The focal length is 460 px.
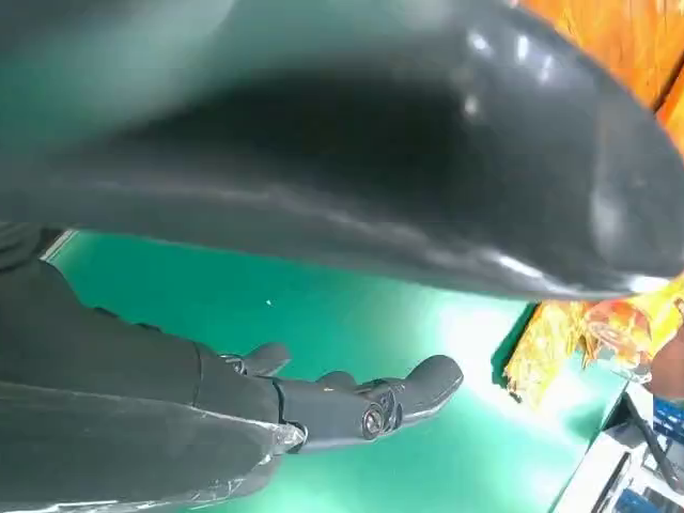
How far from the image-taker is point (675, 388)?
2.730ft

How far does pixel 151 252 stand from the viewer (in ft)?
0.62

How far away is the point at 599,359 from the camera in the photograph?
0.57 metres

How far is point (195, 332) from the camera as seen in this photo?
8.36 inches
